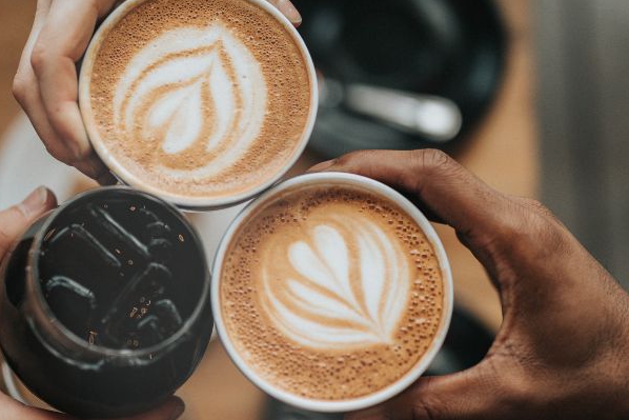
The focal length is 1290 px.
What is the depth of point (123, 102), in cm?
53.4
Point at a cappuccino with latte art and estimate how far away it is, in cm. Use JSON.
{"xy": [198, 94], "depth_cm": 53.4}
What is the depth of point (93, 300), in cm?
48.4
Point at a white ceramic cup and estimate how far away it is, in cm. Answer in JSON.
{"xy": [362, 187], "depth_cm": 53.3}
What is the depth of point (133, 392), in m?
0.484
